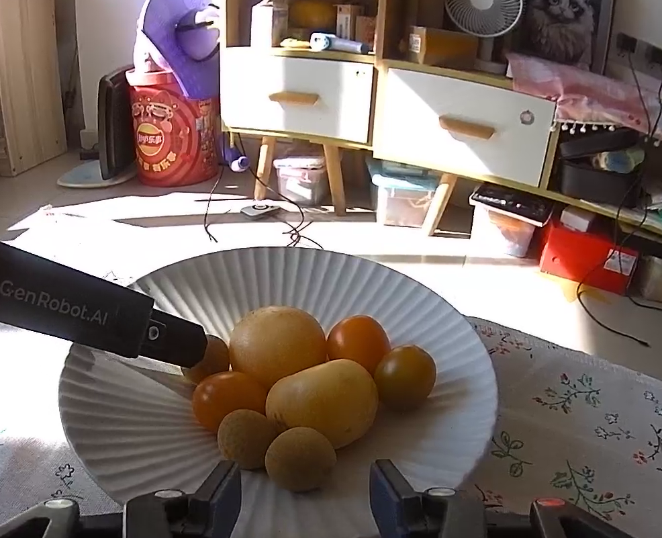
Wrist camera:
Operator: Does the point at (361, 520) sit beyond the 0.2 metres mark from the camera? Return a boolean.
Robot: false
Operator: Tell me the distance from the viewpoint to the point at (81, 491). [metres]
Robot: about 0.190 metres
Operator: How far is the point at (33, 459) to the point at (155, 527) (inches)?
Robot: about 6.9 inches
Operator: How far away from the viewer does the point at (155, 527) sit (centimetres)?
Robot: about 7.2 centimetres
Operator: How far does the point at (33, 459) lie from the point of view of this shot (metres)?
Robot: about 0.198 metres
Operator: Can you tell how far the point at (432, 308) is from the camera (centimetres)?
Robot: about 27.6 centimetres
